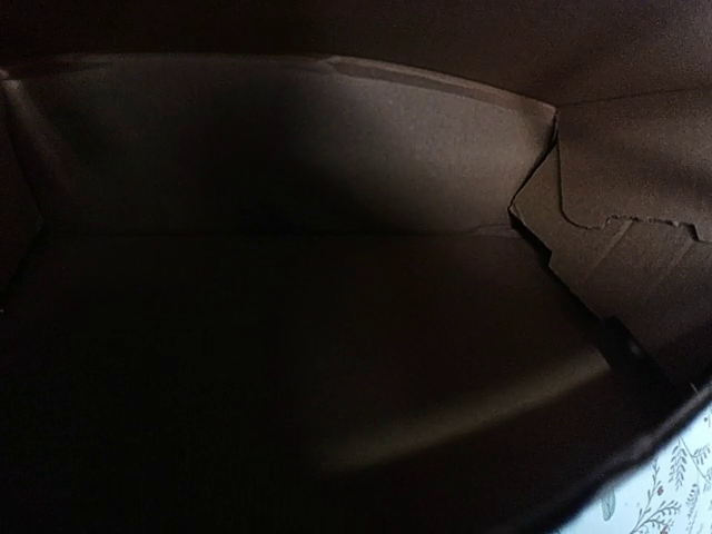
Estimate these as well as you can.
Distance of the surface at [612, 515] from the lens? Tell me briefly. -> That's 114 mm.
